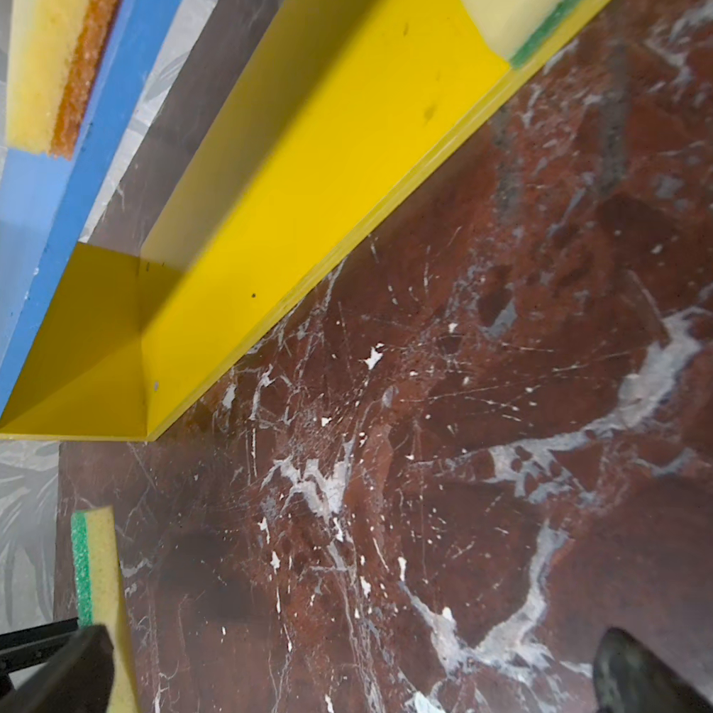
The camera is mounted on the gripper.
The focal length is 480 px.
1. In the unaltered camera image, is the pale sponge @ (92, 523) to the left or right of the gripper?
Left.
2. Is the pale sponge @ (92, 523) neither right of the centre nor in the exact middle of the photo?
Yes.
